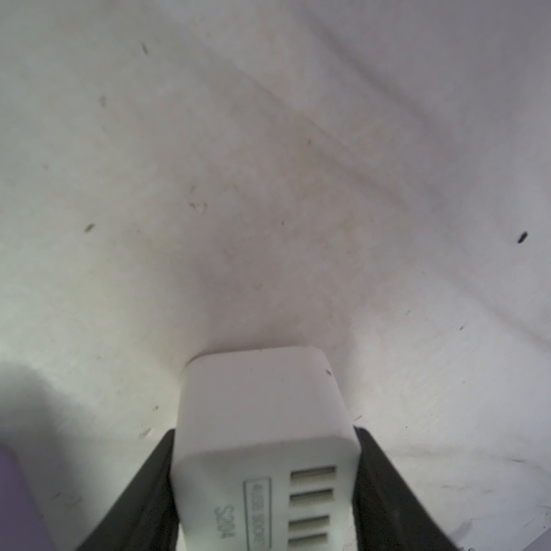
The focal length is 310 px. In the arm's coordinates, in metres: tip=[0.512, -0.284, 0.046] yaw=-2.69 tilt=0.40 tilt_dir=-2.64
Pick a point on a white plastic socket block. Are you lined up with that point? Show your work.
White plastic socket block: at (267, 450)
Going straight down, the gripper lands at: (270, 446)
Gap right in the picture ≈ -0.006 m
Gap up in the picture ≈ 0.021 m
Picture right, in the arm's axes = (cos(yaw), sin(yaw)) = (cos(-2.69), sin(-2.69)) = (-0.900, -0.436)
Picture up, in the arm's axes = (-sin(yaw), cos(yaw)) = (0.436, -0.900)
Move = gap right × picture right + gap up × picture up = -0.006 × (-0.900, -0.436) + 0.021 × (0.436, -0.900) = (0.015, -0.016) m
Goal = tip + move = (0.512, -0.284) + (0.015, -0.016) = (0.527, -0.300) m
Distance to move = √(0.015² + (-0.016)²) = 0.022 m
Lined up (within 0.02 m)? 0.022 ≥ 0.02, so no
